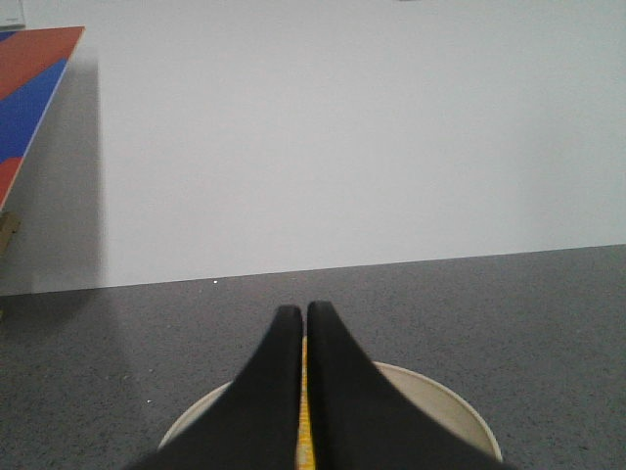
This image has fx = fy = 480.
How far from the camera would you say the spot at <35, 115> is? Round it.
about 50 centimetres

Range to the spot at <107, 429>? Round it.
about 36 centimetres

Tell me the distance between the camera and the spot at <119, 195>. Round it.
about 68 centimetres

Compare the depth of the spot at <189, 148> and the spot at <205, 346>. Which is farther?
the spot at <189, 148>

